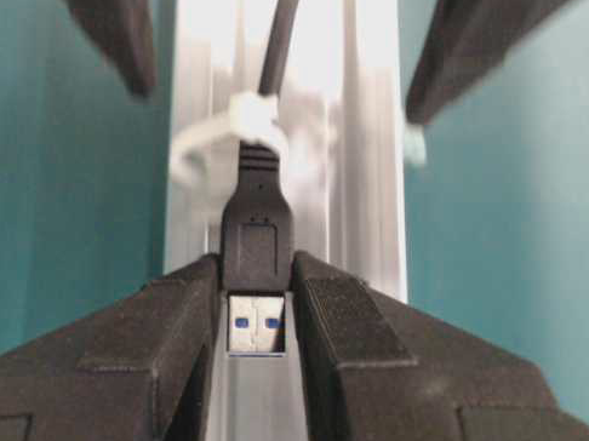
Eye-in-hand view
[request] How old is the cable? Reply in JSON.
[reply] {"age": null, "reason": "can't tell from a photo"}
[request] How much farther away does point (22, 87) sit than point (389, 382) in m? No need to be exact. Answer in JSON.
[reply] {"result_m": 0.15}
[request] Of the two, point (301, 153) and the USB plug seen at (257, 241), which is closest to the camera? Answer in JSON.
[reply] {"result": "USB plug seen at (257, 241)"}
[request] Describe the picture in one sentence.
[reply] Dark gripper fingers hold a black USB plug, with a white tie around its cable, in front of a silvery metal bar on a teal surface.
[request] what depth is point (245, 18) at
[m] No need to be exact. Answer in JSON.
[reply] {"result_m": 0.22}
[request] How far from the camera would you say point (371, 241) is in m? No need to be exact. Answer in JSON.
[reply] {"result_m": 0.19}
